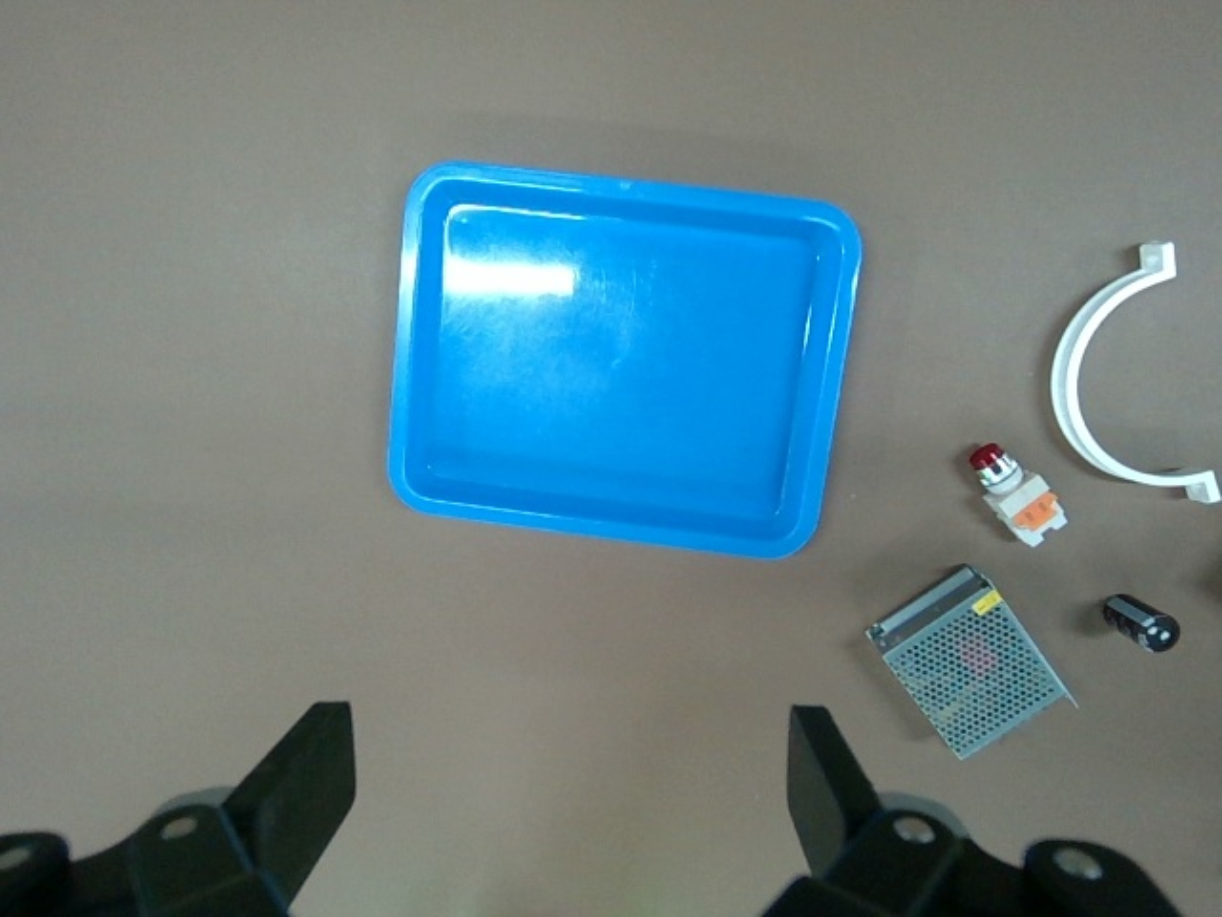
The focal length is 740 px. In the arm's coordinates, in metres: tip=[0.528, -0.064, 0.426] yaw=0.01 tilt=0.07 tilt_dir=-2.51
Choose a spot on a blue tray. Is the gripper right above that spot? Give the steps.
Blue tray: pixel (621, 348)
Where the gripper would land: (634, 475)
Error right in the picture ≈ -0.008 m
Error up in the picture ≈ 0.100 m
Picture right, in the arm's axes = (cos(yaw), sin(yaw)) = (cos(0.01), sin(0.01)) = (1.000, 0.010)
Picture up, in the arm's axes = (-sin(yaw), cos(yaw)) = (-0.010, 1.000)
Move = error right * picture right + error up * picture up = -0.008 * (1.000, 0.010) + 0.100 * (-0.010, 1.000) = (-0.009, 0.100) m
New position = tip + move = (0.528, -0.064) + (-0.009, 0.100) = (0.519, 0.036) m
Length of the move = sqrt((-0.009)^2 + 0.100^2) = 0.100 m
Lined up (within 0.02 m)? 0.100 >= 0.02, so no
